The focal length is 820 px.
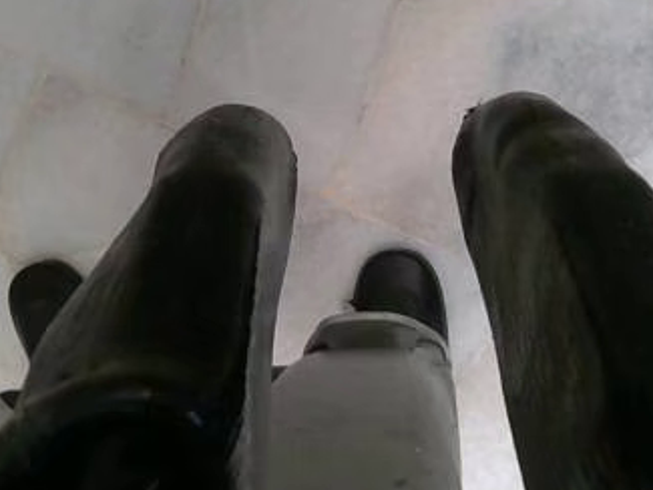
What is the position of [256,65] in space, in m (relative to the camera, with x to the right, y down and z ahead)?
(-0.054, -0.141, 0.637)

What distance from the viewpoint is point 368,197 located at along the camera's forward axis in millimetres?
636

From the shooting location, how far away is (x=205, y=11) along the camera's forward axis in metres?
0.640

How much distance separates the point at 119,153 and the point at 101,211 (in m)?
0.049

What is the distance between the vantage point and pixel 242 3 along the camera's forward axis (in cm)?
63.6

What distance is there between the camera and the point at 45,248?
671 millimetres

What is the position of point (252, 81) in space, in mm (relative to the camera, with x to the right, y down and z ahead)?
(-57, -128, 637)

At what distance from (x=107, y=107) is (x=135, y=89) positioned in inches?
1.07

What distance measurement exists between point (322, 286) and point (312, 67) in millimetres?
171

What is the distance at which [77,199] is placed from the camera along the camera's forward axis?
0.664 meters

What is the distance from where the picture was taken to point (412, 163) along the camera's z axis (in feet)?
2.062

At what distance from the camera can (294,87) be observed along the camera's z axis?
63.6 cm

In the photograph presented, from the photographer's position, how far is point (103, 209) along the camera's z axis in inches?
26.03

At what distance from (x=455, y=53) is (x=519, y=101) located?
0.556 m

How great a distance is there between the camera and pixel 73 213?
2.182 ft

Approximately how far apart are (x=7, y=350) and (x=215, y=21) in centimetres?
31.8

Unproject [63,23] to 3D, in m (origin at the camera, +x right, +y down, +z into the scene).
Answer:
(-0.210, -0.178, 0.654)
